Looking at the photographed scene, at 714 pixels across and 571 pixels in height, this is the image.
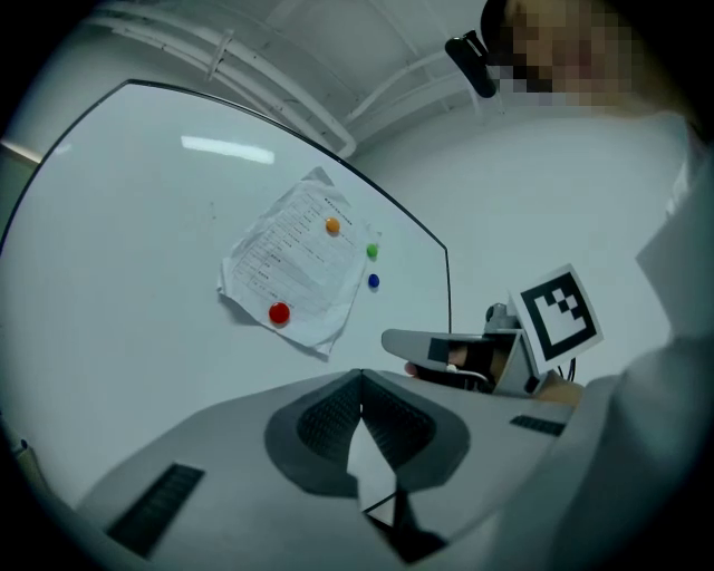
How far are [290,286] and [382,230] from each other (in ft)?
0.901

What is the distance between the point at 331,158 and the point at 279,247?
277 millimetres

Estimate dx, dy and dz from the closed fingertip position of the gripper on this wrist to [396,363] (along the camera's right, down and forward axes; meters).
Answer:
(0.082, 0.125, 0.254)

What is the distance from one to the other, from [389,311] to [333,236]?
0.206m

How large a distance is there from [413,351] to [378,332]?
208 millimetres

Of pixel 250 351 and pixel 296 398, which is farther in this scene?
pixel 250 351

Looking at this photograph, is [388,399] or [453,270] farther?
[453,270]

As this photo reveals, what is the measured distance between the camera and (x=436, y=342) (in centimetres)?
12.9

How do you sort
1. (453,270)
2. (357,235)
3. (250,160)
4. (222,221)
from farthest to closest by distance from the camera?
1. (453,270)
2. (357,235)
3. (250,160)
4. (222,221)

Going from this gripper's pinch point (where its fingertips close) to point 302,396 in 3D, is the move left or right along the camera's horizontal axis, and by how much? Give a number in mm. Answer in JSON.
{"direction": "left", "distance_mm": 34}

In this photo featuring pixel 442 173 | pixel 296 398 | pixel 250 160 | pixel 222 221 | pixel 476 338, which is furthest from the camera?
pixel 442 173

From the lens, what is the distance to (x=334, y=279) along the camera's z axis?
0.981 feet

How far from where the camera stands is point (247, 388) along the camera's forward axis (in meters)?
0.179

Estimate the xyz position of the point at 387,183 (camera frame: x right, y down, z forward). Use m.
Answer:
(0.280, -0.953, 1.407)

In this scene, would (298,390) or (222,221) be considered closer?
(298,390)

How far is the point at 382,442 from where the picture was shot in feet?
0.263

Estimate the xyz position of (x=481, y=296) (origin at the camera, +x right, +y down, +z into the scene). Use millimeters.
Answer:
(646, 52, 763)

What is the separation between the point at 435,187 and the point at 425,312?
42.55 inches

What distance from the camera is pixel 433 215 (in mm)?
1052

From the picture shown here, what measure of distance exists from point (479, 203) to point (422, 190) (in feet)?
1.482

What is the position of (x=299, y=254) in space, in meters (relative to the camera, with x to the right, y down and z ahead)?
(-0.094, -0.051, 0.264)

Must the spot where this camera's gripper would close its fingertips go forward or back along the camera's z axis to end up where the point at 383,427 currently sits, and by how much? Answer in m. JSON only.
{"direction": "back", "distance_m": 0.030}

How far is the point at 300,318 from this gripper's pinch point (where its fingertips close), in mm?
167

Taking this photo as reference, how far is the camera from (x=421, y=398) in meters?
0.069

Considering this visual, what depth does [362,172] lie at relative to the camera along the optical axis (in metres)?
1.703

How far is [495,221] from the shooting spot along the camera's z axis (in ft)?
2.572

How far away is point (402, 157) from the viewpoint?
137.7cm
